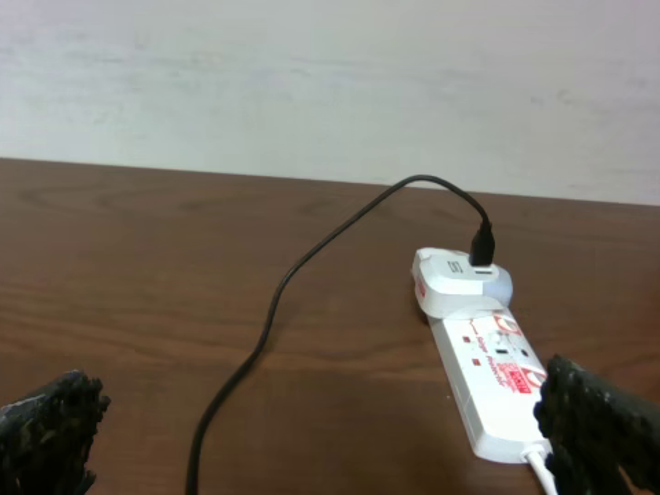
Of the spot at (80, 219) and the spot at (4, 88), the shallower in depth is the spot at (80, 219).
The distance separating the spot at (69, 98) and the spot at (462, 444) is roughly 23.0 in.
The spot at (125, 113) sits 22.1 in from the camera.
